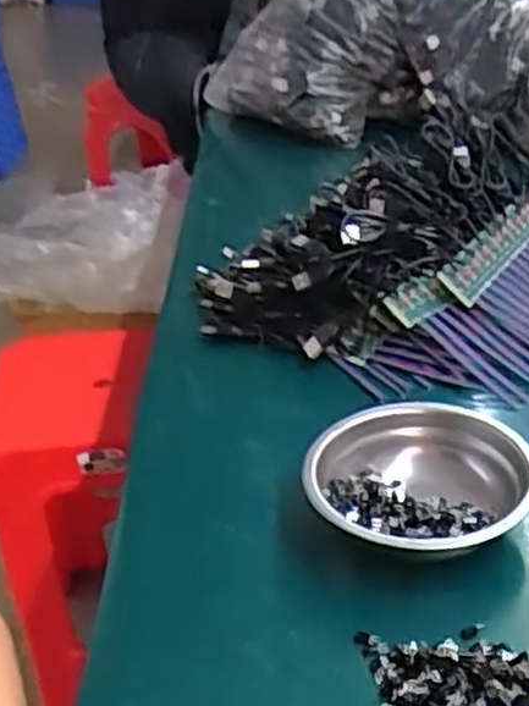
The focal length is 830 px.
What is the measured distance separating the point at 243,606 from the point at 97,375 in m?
0.789

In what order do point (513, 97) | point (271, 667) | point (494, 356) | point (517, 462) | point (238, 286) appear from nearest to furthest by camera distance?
point (271, 667)
point (517, 462)
point (494, 356)
point (238, 286)
point (513, 97)

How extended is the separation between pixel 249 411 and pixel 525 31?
66.1 cm

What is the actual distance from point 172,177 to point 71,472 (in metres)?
1.063

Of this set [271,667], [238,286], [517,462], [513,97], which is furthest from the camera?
[513,97]

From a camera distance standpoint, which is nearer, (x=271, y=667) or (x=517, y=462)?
(x=271, y=667)

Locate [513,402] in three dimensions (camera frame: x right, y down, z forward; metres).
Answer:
(0.175, 0.033, 0.579)

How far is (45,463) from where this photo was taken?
42.45 inches

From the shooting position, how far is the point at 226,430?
570mm

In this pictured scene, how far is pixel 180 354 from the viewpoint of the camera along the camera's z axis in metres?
0.665

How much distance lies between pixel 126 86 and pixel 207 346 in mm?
2321

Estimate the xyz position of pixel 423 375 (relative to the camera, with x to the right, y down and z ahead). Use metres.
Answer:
(0.116, 0.016, 0.615)

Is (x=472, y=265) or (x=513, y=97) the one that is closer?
(x=472, y=265)

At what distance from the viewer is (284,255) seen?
70.8 cm

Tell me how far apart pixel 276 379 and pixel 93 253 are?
1.123 m

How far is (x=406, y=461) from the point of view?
1.633 ft

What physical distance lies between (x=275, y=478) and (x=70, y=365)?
747 mm

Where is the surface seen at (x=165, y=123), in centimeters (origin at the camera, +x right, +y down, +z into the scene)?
(-26.8, -63.8, 275.8)

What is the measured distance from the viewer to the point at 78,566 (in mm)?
1546

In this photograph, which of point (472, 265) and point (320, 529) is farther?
point (472, 265)

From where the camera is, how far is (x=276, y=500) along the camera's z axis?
19.70 inches

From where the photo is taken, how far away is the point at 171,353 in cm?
66.4

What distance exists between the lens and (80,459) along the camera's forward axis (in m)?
1.063
